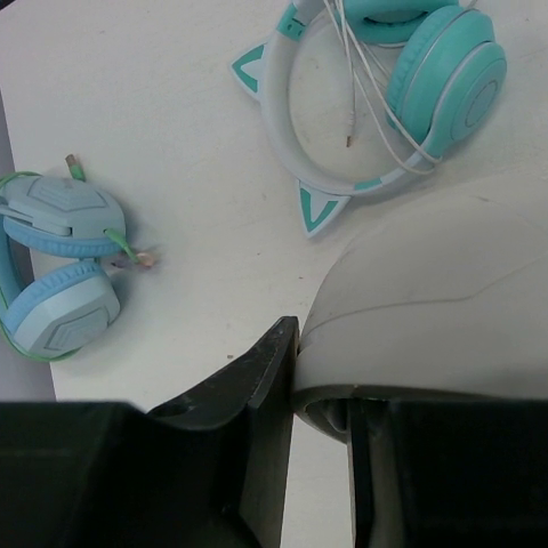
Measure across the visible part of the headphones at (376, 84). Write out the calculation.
True size ≈ 18.4 cm
Endpoints: (268, 133), (493, 32)
Size in pixels = sqrt((493 - 268)^2 + (133 - 32)^2) = 247 px
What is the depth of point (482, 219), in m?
0.077
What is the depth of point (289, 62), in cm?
38.0
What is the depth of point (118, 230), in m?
0.423
